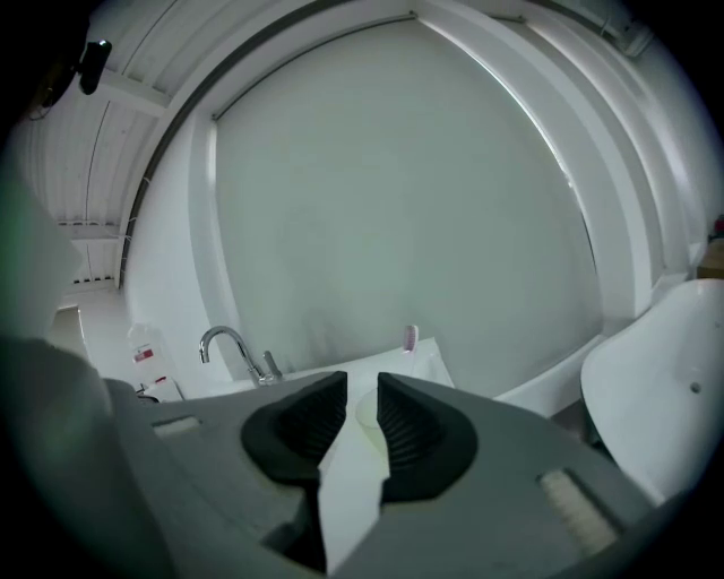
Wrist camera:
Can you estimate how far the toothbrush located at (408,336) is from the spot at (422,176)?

20.2 inches

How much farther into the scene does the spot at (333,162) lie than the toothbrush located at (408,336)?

12.6 inches

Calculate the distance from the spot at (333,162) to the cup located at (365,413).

28.2 inches

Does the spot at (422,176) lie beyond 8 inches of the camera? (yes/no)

yes

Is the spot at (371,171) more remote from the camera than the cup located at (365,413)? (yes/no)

yes

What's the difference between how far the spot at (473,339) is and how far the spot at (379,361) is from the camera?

2.8 inches

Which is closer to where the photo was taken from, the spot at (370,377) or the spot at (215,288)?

the spot at (370,377)

